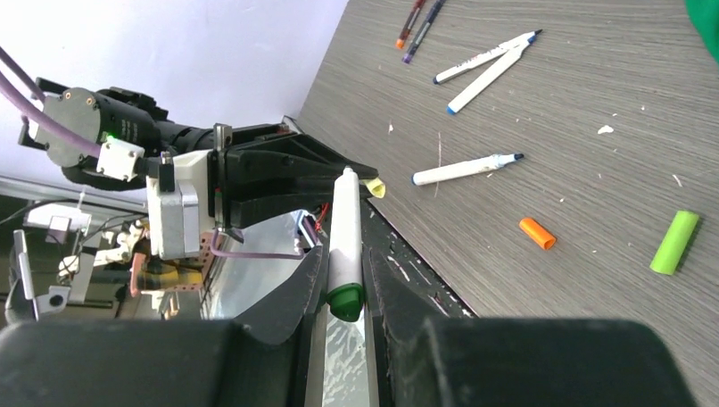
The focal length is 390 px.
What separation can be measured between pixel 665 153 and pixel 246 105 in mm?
722

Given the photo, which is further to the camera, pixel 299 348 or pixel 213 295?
pixel 213 295

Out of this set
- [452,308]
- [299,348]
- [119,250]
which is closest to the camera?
[299,348]

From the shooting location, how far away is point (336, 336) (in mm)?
516

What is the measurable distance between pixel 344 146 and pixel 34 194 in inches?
23.24

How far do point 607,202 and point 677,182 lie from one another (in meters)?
0.044

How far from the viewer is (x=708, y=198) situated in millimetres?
243

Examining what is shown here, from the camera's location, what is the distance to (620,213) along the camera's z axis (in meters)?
0.281

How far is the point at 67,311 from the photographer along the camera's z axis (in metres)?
0.807

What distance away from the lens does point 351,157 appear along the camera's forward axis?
0.600 m

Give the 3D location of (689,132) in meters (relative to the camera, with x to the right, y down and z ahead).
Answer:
(0.220, -0.047, 0.259)

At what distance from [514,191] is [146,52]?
0.675 metres

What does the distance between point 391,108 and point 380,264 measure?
0.453 meters

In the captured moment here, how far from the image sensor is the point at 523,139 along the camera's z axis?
36.1 centimetres

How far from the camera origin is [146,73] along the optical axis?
70.4cm

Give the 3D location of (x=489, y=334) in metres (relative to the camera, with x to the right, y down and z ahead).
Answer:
(0.011, 0.011, 0.033)

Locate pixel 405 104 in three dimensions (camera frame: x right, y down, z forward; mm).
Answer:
(61, -132, 519)

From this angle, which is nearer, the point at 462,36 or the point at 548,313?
the point at 548,313

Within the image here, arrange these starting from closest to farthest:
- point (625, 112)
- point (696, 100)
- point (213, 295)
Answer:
point (696, 100)
point (625, 112)
point (213, 295)

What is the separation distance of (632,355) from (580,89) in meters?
0.354

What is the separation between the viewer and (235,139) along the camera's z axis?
0.283 meters

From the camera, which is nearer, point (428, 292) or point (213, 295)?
point (428, 292)

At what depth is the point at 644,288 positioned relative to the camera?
0.259 metres
